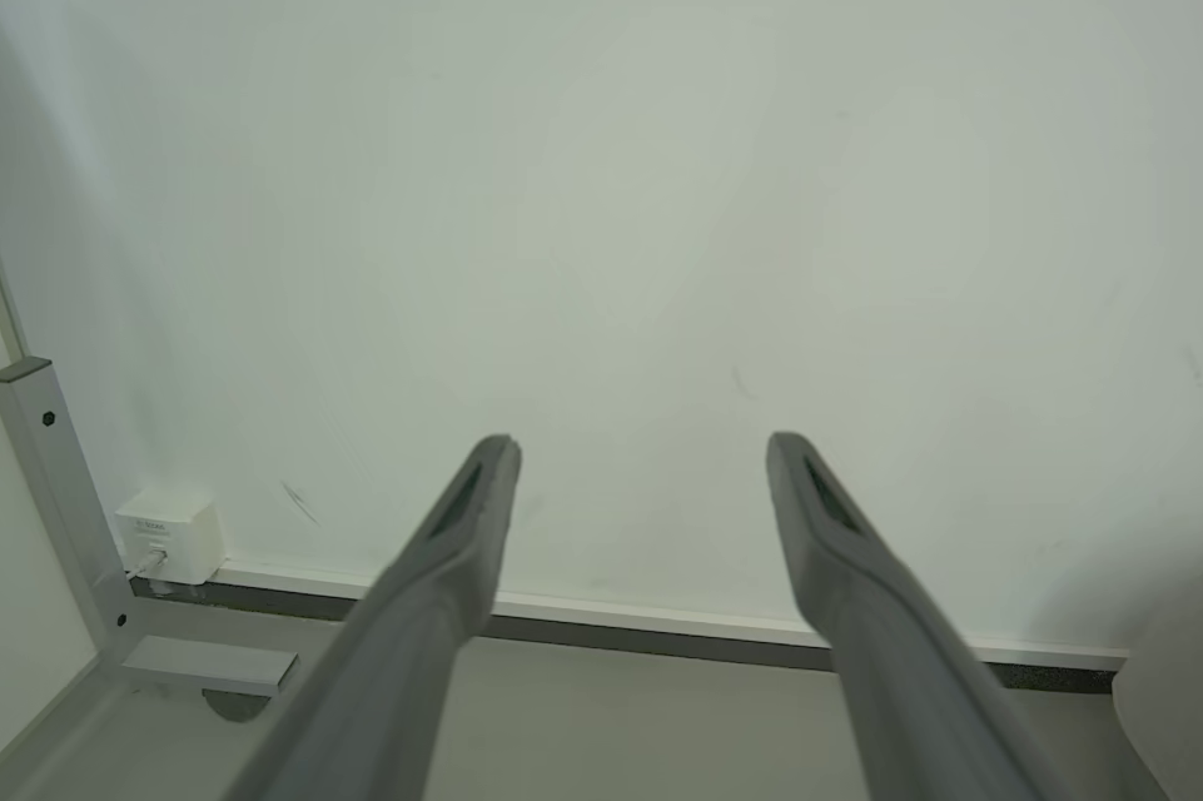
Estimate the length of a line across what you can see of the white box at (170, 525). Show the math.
Actual span ≈ 10.4 cm
Endpoints: (170, 491), (170, 581)
Span in pixels = 581 - 491 = 90 px
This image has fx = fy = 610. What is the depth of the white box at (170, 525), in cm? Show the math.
Depth = focal length × actual span / span in pixels = 610 × 10.4 / 90 = 70.5 cm
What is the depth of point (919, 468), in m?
0.629
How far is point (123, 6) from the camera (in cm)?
49.4
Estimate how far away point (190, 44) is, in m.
0.504
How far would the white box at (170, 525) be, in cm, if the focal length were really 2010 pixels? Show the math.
Depth = focal length × actual span / span in pixels = 2010 × 10.4 / 90 = 232.3 cm
